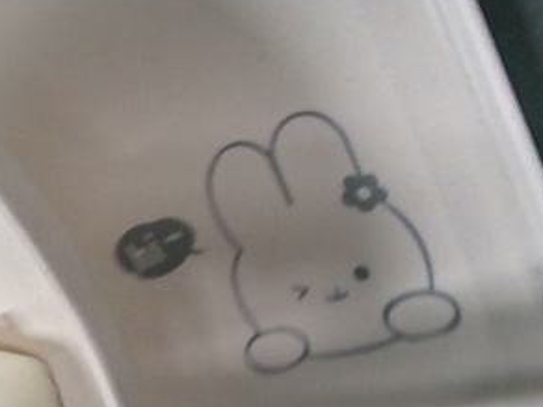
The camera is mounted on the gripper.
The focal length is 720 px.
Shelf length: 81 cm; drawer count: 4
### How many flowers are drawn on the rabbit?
There is one flower.

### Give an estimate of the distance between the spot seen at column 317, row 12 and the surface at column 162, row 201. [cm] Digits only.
6.3

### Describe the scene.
A pale, smooth surface carries a simple line drawing of a winking rabbit with a flower by one ear. To its left is a dark speech bubble with lighter marks inside. The image is slightly blurry, with a dark area at the upper right and a cream-coloured shape at the lower left.

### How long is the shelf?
81 cm

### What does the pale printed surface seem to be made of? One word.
Plastic

